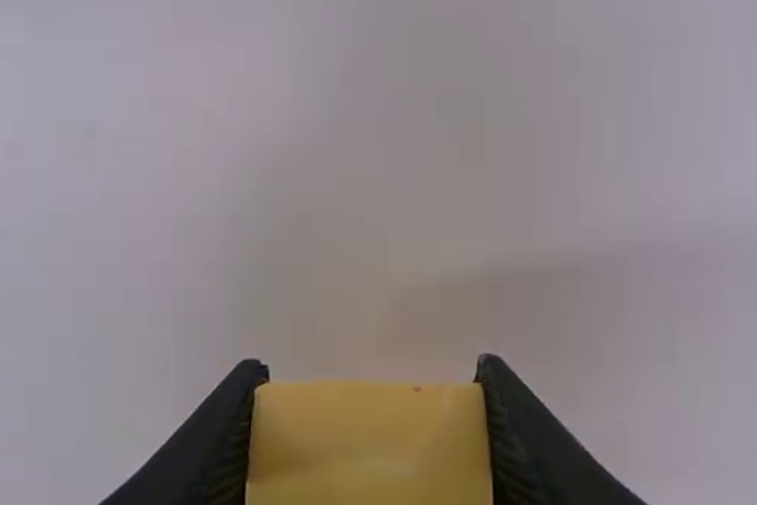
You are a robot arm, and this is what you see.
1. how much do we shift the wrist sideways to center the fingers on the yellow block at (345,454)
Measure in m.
0.003 m to the left
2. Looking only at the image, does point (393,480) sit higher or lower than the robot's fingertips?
lower
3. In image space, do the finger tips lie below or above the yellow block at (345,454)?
above
